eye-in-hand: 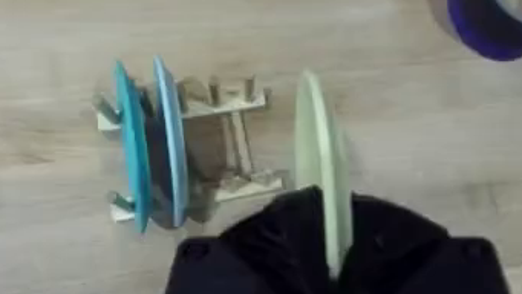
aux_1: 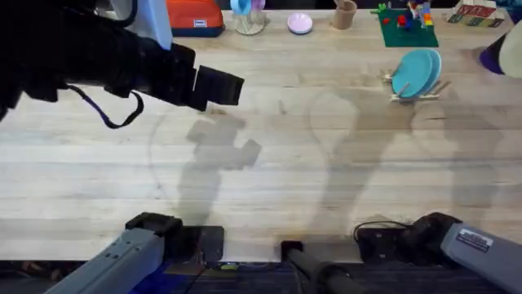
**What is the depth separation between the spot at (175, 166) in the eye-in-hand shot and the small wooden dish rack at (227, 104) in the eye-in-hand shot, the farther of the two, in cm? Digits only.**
11.2

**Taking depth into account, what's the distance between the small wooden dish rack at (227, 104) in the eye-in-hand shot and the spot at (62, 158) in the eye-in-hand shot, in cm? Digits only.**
13.0

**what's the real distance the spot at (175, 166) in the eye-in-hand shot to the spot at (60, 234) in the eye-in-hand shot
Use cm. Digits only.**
15.1

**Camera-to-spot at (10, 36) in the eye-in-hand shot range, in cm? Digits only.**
46.5

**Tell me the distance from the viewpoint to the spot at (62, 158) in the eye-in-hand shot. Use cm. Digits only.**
44.6

